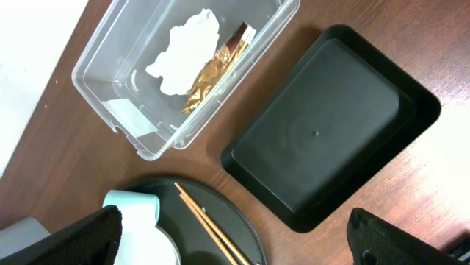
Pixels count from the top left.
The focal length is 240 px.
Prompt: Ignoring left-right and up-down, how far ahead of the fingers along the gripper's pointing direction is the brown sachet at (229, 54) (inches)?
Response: ~12.1 in.

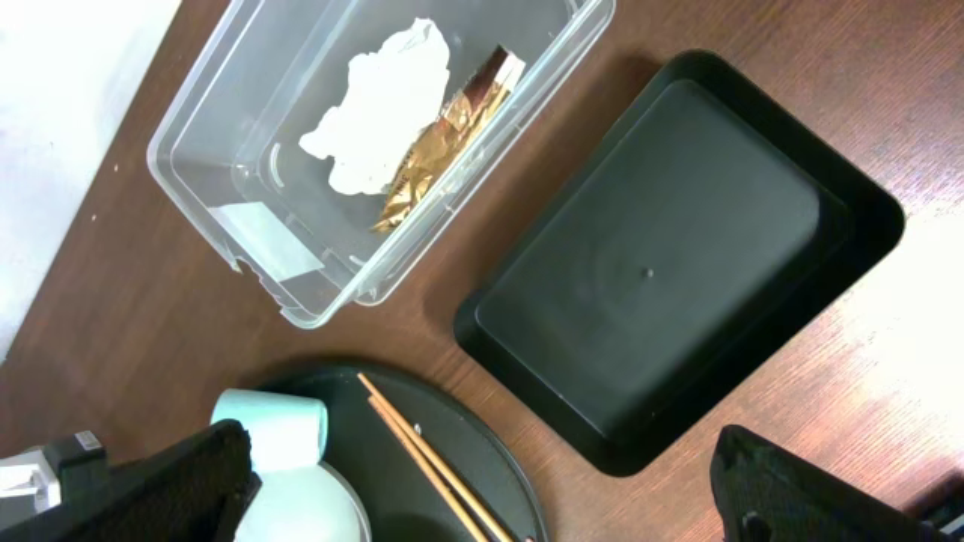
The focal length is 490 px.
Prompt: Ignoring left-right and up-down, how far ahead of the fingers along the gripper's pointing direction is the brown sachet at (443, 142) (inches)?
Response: ~12.2 in.

